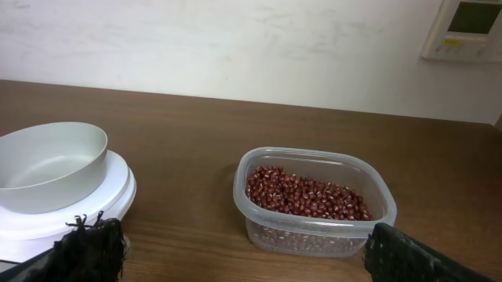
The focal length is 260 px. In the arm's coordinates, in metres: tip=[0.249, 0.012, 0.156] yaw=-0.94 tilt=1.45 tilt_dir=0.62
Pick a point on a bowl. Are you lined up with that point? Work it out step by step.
Bowl: at (52, 153)
Going straight down, the gripper lands: below the picture
Error right in the picture: about -0.238 m
Error up in the picture: about 0.195 m
Picture right, in the arm's axes = (cos(yaw), sin(yaw)) = (cos(-0.94), sin(-0.94)) = (0.590, -0.808)
Picture up, in the arm's axes = (-sin(yaw), cos(yaw)) = (0.808, 0.590)
Move = error right * picture right + error up * picture up = -0.238 * (0.590, -0.808) + 0.195 * (0.808, 0.590) = (0.017, 0.307) m
Target = tip + move = (0.249, 0.012) + (0.017, 0.307) = (0.266, 0.319) m
Length of the move = sqrt(0.017^2 + 0.307^2) = 0.307 m
Lined up (within 0.02 m)? 0.307 >= 0.02, so no
